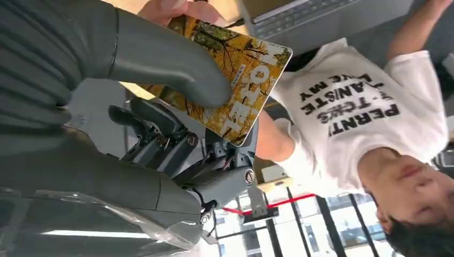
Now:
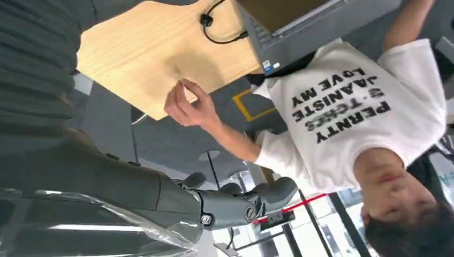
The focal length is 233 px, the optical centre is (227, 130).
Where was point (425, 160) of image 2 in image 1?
hidden
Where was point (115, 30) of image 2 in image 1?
out of view
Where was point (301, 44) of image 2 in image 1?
[301, 40]
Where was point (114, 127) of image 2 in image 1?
[105, 103]
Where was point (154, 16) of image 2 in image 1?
out of view
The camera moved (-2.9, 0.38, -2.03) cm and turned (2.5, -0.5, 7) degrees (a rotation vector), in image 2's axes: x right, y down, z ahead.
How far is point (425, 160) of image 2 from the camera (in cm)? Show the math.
Match in image 1: hidden, so can't triangulate
Depth by eye ≈ 140.8 cm
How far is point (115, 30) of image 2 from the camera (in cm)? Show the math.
Match in image 1: out of view, so can't triangulate
Depth by eye ≈ 40.9 cm
